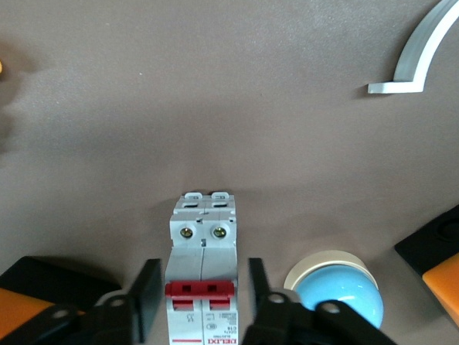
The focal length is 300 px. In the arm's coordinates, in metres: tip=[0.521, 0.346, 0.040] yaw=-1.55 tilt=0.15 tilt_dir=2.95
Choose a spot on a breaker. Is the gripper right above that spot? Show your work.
Breaker: at (202, 280)
Where the gripper would land: (203, 273)
Error right in the picture ≈ 0.001 m
Error up in the picture ≈ 0.010 m, ignoring height (the point only appears below the landing spot because of the viewpoint)
Picture right, in the arm's axes = (cos(yaw), sin(yaw)) = (cos(-1.55), sin(-1.55)) = (0.021, -1.000)
Picture up, in the arm's axes = (-sin(yaw), cos(yaw)) = (1.000, 0.021)
Move = error right · picture right + error up · picture up = 0.001 · (0.021, -1.000) + 0.010 · (1.000, 0.021) = (0.010, -0.001) m
Target = tip + move = (0.521, 0.346) + (0.010, -0.001) = (0.531, 0.345) m
Distance to move = √(0.010² + (-0.001)²) = 0.010 m
Lined up (within 0.02 m)? 0.010 < 0.02, so yes
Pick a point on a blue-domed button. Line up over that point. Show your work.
Blue-domed button: at (338, 291)
Where the gripper would land: (203, 273)
Error right in the picture ≈ 0.080 m
Error up in the picture ≈ -0.023 m
Picture right, in the arm's axes = (cos(yaw), sin(yaw)) = (cos(-1.55), sin(-1.55)) = (0.021, -1.000)
Picture up, in the arm's axes = (-sin(yaw), cos(yaw)) = (1.000, 0.021)
Move = error right · picture right + error up · picture up = 0.080 · (0.021, -1.000) + (-0.023) · (1.000, 0.021) = (-0.021, -0.080) m
Target = tip + move = (0.521, 0.346) + (-0.021, -0.080) = (0.500, 0.266) m
Distance to move = √((-0.021)² + (-0.080)²) = 0.083 m
Lined up to begin with (within 0.02 m)? 0.083 ≥ 0.02, so no
